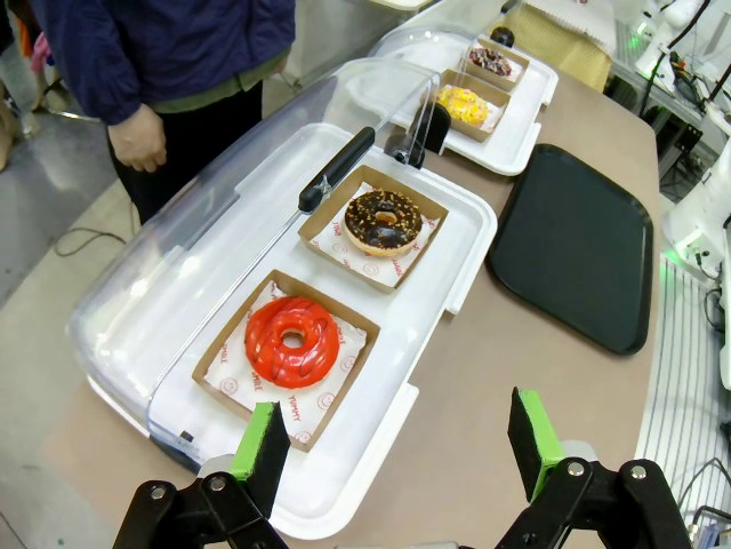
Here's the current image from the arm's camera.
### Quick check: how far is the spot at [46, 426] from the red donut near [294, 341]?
Approximately 1402 millimeters.

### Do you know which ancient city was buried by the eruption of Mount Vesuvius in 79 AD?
Pompeii was buried by that eruption, along with nearby towns such as Herculaneum.

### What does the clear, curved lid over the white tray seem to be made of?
Transparent plastic

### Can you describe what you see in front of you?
I see donuts in small cardboard boxes on white trays with clear lids, next to an empty black tray on a tan table, with a person standing nearby.

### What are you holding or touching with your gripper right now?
Nothing

